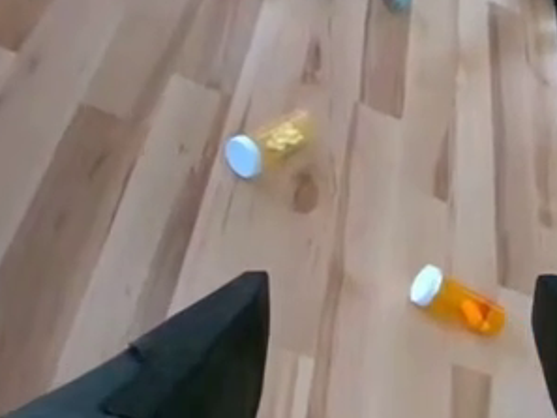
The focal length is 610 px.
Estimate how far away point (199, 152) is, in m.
0.39
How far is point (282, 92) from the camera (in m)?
0.45
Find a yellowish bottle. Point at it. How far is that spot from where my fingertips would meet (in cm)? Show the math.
Where the fingertips would meet: at (414, 304), depth ≈ 11.0 cm
Yellowish bottle: at (439, 295), depth ≈ 40.6 cm
Ahead = object depth - fingertip depth = 40.6 - 11.0 = 29.6 cm
Right of the fingertips ≈ 4.4 cm
Down from the fingertips ≈ 4.6 cm
Distance = sqrt(ahead^2 + right^2 + down^2) = sqrt(29.6^2 + 4.4^2 + 4.6^2) = 30.3 cm
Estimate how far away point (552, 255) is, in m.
0.49
